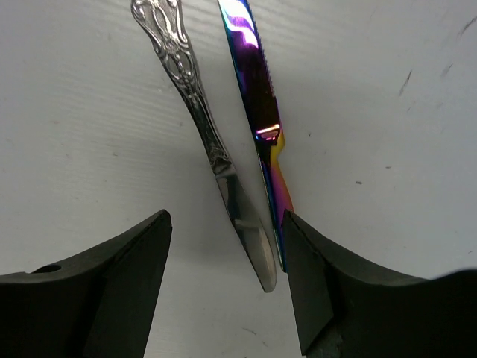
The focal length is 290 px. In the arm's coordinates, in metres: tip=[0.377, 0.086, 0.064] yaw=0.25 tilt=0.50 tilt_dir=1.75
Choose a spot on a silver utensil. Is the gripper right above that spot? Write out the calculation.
Silver utensil: pixel (159, 16)
Going straight down, the gripper lands at: (226, 178)
Error right in the image ≈ -0.035 m
Error up in the image ≈ 0.096 m
Image right, in the arm's axes = (cos(yaw), sin(yaw)) = (cos(0.25), sin(0.25)) = (0.969, 0.247)
Image up, in the arm's axes = (-sin(yaw), cos(yaw)) = (-0.247, 0.969)
Move = error right · image right + error up · image up = -0.035 · (0.969, 0.247) + 0.096 · (-0.247, 0.969) = (-0.058, 0.084) m
Goal = tip + move = (0.377, 0.086) + (-0.058, 0.084) = (0.319, 0.170) m
Length of the move = √((-0.058)² + 0.084²) = 0.102 m
Lined up (within 0.02 m)? 0.102 ≥ 0.02, so no
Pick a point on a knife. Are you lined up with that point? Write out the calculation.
Knife: pixel (249, 60)
Going straight down, the gripper lands at: (226, 178)
Error right in the image ≈ 0.014 m
Error up in the image ≈ 0.075 m
Image right, in the arm's axes = (cos(yaw), sin(yaw)) = (cos(0.25), sin(0.25)) = (0.969, 0.247)
Image up, in the arm's axes = (-sin(yaw), cos(yaw)) = (-0.247, 0.969)
Move = error right · image right + error up · image up = 0.014 · (0.969, 0.247) + 0.075 · (-0.247, 0.969) = (-0.005, 0.076) m
Goal = tip + move = (0.377, 0.086) + (-0.005, 0.076) = (0.372, 0.162) m
Length of the move = √((-0.005)² + 0.076²) = 0.076 m
Lined up (within 0.02 m)? 0.076 ≥ 0.02, so no
